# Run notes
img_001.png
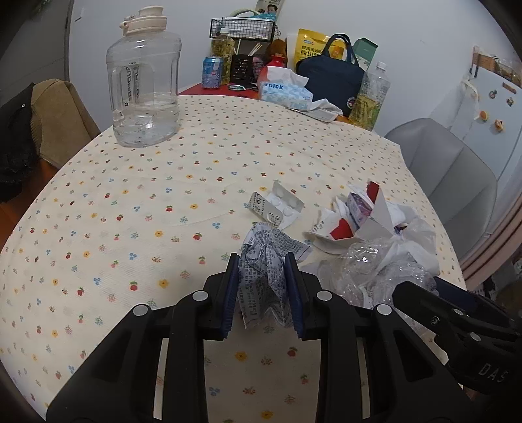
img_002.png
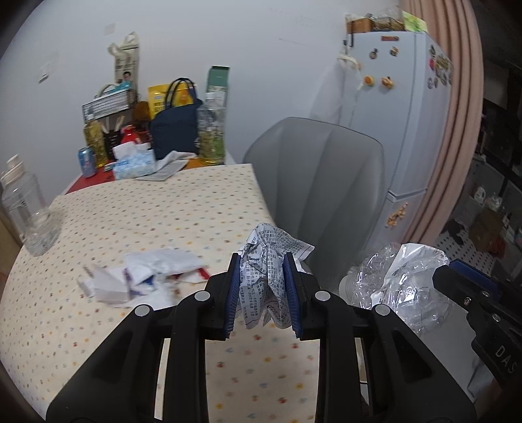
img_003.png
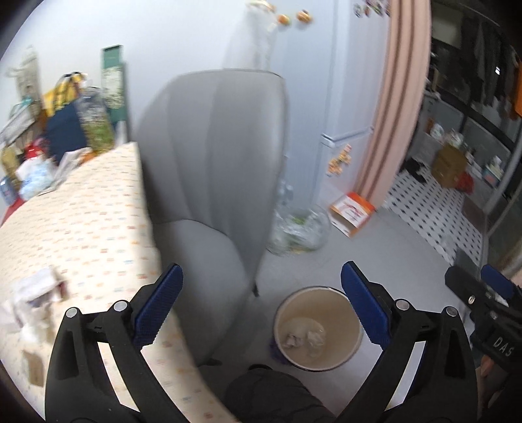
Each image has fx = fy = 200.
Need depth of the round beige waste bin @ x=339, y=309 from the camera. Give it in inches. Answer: 20.4in
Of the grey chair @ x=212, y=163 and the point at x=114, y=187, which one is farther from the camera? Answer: the grey chair @ x=212, y=163
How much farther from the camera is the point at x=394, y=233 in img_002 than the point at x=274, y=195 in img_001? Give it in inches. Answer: 33.2in
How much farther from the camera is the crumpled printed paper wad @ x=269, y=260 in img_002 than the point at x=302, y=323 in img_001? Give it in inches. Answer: 1.7in
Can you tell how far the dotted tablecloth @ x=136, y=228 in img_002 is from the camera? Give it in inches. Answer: 13.9in
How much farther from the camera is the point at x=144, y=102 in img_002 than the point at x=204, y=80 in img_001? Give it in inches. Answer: 8.3in
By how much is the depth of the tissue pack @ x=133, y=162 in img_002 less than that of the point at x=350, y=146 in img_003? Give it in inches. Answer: 16.3in
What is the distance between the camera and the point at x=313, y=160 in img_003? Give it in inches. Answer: 36.9in
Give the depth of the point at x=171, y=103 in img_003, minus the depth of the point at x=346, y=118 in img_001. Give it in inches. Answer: -4.0in
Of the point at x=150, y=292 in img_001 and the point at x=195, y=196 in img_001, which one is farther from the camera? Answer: the point at x=195, y=196 in img_001
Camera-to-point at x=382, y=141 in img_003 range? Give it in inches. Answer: 38.2in
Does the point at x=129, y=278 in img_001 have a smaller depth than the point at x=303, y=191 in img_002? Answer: yes
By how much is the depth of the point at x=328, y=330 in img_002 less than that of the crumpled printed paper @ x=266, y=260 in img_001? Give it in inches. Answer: 2.0in
